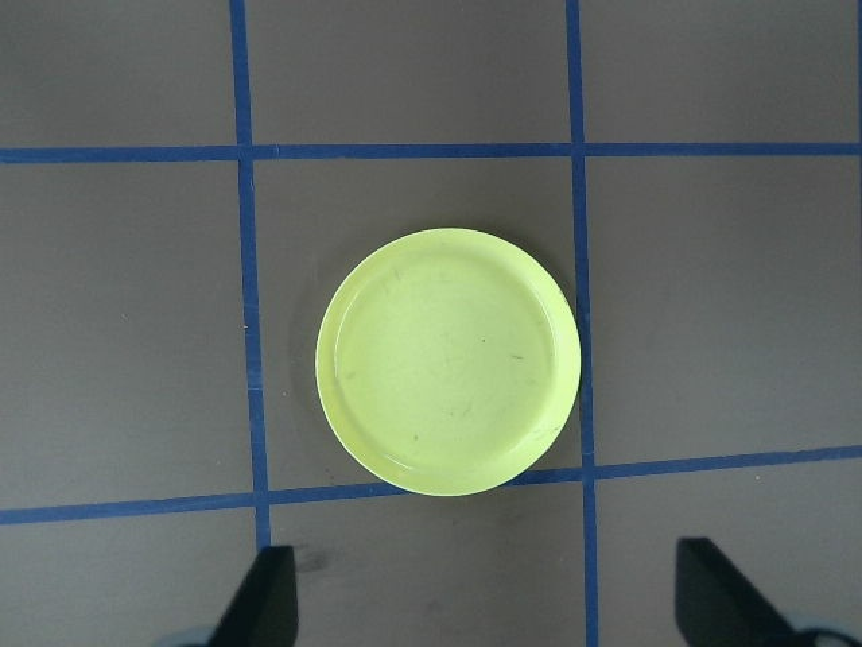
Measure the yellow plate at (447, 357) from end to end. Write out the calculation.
True size ≈ 18.6 cm
Edges: (447, 229), (447, 495)
Apparent size = 495 − 229 = 266 px
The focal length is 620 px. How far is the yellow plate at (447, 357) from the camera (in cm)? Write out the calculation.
Depth = focal length × true size / apparent size = 620 × 18.6 / 266 = 43.4 cm
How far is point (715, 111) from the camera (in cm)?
46.6
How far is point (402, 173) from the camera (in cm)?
43.7
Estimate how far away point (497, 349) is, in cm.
44.9
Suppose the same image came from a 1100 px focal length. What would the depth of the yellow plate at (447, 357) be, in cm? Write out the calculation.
Depth = focal length × true size / apparent size = 1100 × 18.6 / 266 = 76.9 cm
